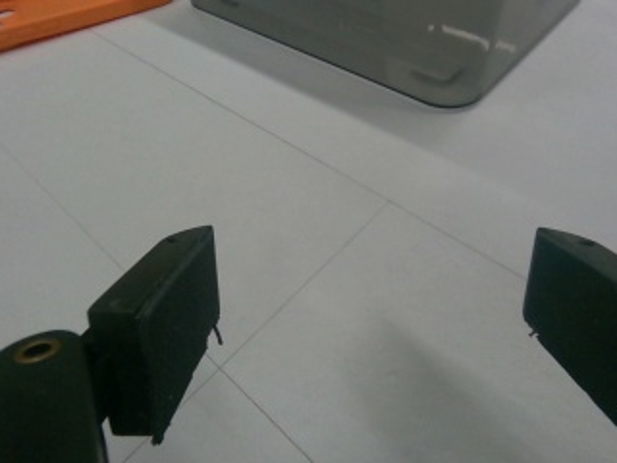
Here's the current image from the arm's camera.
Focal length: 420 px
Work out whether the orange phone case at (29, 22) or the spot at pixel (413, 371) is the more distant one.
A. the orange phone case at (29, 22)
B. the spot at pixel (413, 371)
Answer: A. the orange phone case at (29, 22)
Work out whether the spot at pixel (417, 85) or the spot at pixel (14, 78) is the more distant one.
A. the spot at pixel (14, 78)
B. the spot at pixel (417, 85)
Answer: A. the spot at pixel (14, 78)
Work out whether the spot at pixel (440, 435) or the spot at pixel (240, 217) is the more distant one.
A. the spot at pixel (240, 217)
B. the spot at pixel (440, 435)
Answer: A. the spot at pixel (240, 217)
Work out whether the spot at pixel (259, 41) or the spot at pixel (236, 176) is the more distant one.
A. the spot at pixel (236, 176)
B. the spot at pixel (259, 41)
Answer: B. the spot at pixel (259, 41)
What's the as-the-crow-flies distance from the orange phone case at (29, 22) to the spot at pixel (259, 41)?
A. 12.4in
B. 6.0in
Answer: B. 6.0in
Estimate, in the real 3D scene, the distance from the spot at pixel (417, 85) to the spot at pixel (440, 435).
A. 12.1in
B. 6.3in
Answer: B. 6.3in
